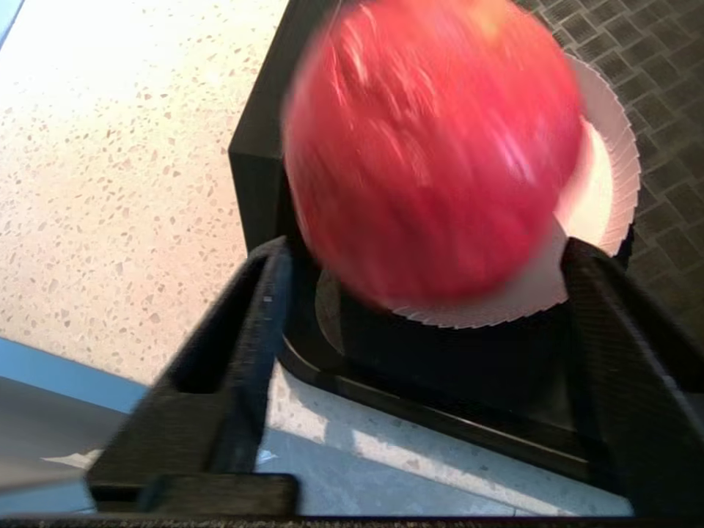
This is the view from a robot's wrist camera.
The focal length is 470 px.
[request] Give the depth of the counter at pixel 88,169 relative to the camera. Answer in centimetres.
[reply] Roughly 25.7 centimetres from the viewpoint.
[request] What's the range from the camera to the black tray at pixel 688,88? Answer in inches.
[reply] Roughly 6.1 inches from the viewpoint.
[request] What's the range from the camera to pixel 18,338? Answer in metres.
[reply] I'd estimate 0.239 metres.
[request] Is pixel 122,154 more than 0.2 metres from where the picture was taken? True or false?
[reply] True
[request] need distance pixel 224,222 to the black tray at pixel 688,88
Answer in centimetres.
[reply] Roughly 18.6 centimetres in a straight line.
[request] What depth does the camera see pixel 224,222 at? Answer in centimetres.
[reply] 21.1 centimetres.
